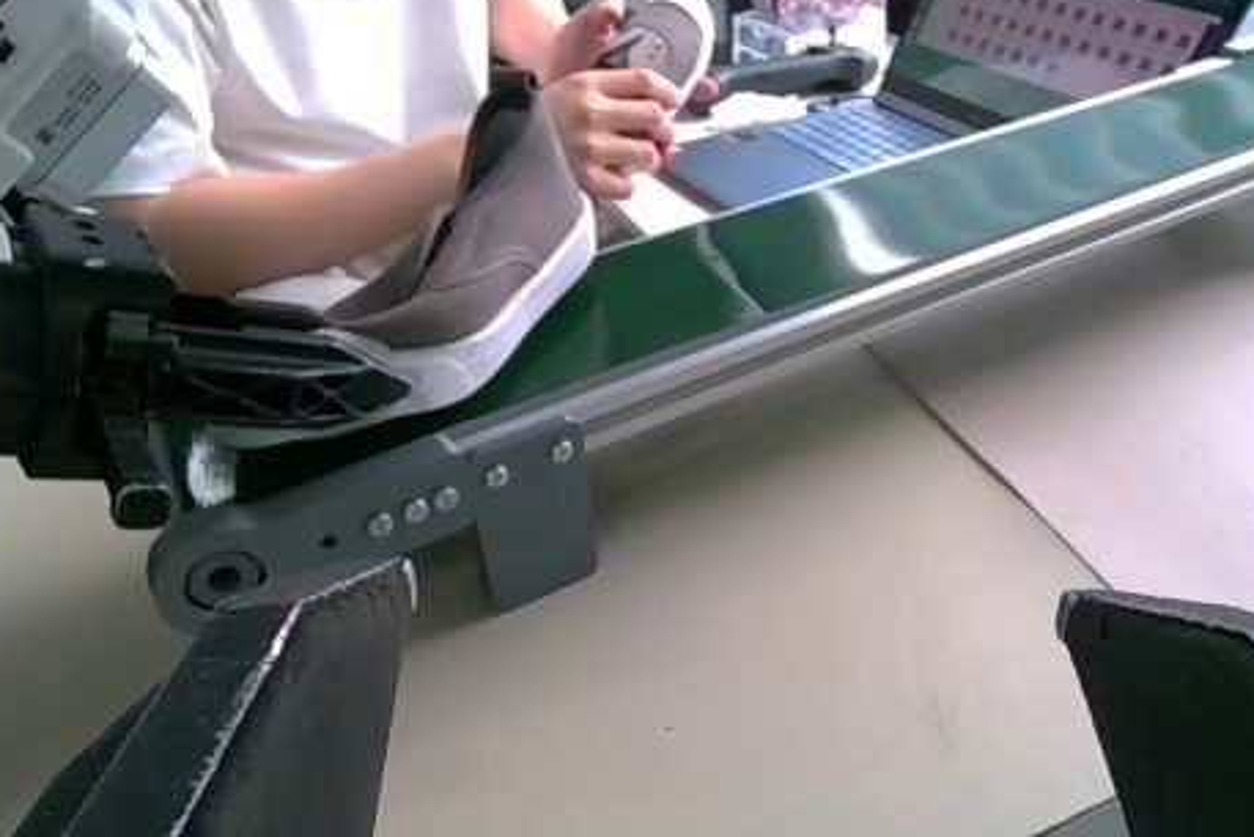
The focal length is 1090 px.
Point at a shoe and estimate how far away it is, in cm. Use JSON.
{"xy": [665, 37], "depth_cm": 73.0}
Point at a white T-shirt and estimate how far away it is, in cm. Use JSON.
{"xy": [311, 23], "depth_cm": 74.5}
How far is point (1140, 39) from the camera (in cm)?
70.7
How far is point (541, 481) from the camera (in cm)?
33.9
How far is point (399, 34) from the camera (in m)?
0.81
